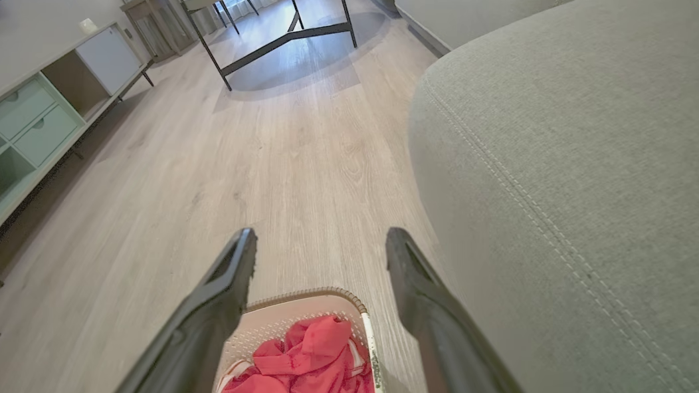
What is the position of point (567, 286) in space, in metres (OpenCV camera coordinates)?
(0.149, 0.062, 0.240)

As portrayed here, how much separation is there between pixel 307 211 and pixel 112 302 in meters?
0.585

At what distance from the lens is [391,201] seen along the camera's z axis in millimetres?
775

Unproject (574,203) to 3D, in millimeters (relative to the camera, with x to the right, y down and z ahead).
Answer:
(163, 5, 252)

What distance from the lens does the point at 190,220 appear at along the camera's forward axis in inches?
38.83

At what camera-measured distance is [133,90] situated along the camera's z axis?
262.0 centimetres

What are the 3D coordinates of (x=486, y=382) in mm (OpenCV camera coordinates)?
(25, 35, 65)

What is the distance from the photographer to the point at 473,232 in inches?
13.95

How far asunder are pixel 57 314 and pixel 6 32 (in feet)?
7.465

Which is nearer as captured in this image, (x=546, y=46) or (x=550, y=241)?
(x=550, y=241)

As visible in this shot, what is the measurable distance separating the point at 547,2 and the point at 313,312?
634mm

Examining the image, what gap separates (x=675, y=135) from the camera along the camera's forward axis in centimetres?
24.4

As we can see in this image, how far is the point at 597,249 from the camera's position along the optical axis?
0.758 feet

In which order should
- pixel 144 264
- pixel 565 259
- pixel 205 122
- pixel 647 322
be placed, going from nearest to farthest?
pixel 647 322 → pixel 565 259 → pixel 144 264 → pixel 205 122

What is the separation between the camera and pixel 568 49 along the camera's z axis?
35.7cm

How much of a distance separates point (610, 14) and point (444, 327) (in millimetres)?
466

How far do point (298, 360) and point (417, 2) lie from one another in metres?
1.202

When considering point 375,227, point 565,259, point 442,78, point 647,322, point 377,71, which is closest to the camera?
point 647,322

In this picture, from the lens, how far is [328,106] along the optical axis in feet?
4.003

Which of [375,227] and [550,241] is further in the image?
[375,227]

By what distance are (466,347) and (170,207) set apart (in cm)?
119.2

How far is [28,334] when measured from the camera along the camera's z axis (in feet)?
2.789

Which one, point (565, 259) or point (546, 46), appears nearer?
point (565, 259)
